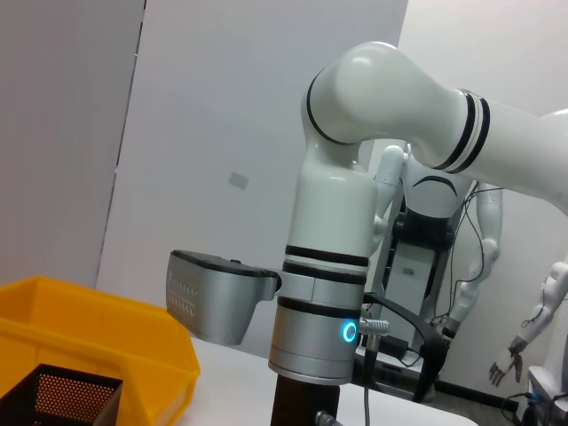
**Question:** For this image, determine the depth of the spot at 202,117. Report lengths in cm.
**Answer:** 85.8 cm

**Question:** Who's farther from the camera here, the spot at 199,40 or the spot at 454,384?
**Answer:** The spot at 454,384

**Question:** Give the depth of the spot at 158,341 relative to the camera. Report lengths in cm.
**Answer:** 60.6 cm

**Question:** Distance of the spot at 245,138 from the lens in cm?
**Answer:** 85.4 cm

**Question:** Please report the distance between the lens and the spot at 557,371. Report lengths in cm.
**Answer:** 241.1 cm

